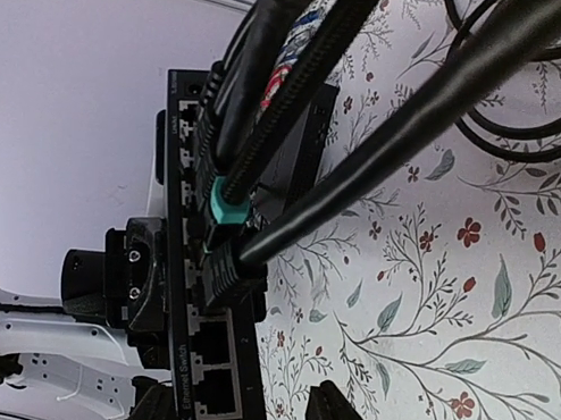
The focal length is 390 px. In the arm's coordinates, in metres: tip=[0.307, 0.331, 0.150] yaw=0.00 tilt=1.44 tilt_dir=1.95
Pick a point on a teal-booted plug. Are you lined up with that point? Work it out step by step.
Teal-booted plug: pixel (226, 213)
Going straight down, the gripper lands at: (534, 377)
Gap right in the picture ≈ 0.032 m (measured parallel to the ground, though from here the point appears left of the landing spot)
Gap up in the picture ≈ 0.036 m
Picture right, in the arm's axes = (cos(yaw), sin(yaw)) = (cos(0.00), sin(0.00)) = (1.000, 0.000)
Picture up, in the arm's axes = (-sin(yaw), cos(yaw)) = (0.000, 1.000)
Move = gap right × picture right + gap up × picture up = 0.032 × (1.000, 0.000) + 0.036 × (0.000, 1.000) = (0.032, 0.036) m
Goal = tip + move = (0.307, 0.331) + (0.032, 0.036) = (0.339, 0.367) m
Length of the move = √(0.032² + 0.036²) = 0.048 m
Lined up (within 0.02 m)? 0.048 ≥ 0.02, so no
